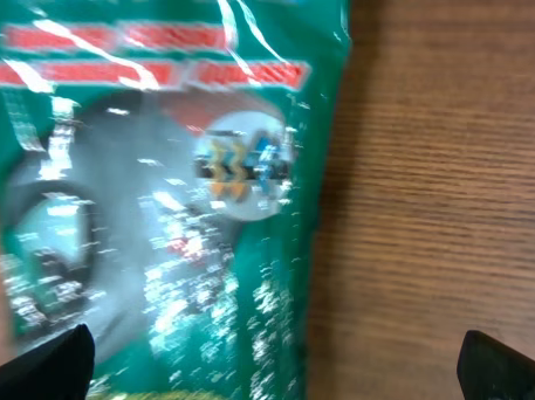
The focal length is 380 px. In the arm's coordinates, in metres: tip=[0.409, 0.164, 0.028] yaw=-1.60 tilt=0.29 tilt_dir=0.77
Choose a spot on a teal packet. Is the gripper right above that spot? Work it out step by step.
Teal packet: at (153, 101)
Spot straight below the gripper: (294, 298)
Error right in the picture ≈ -0.042 m
Error up in the picture ≈ 0.061 m
Picture right, in the arm's axes = (cos(yaw), sin(yaw)) = (cos(-1.60), sin(-1.60)) = (-0.029, -1.000)
Picture up, in the arm's axes = (-sin(yaw), cos(yaw)) = (1.000, -0.029)
Move = error right * picture right + error up * picture up = -0.042 * (-0.029, -1.000) + 0.061 * (1.000, -0.029) = (0.062, 0.040) m
Target = tip + move = (0.409, 0.164) + (0.062, 0.040) = (0.471, 0.204) m
Distance to move = sqrt(0.062^2 + 0.040^2) = 0.074 m
Lined up (within 0.02 m)? 0.074 >= 0.02, so no
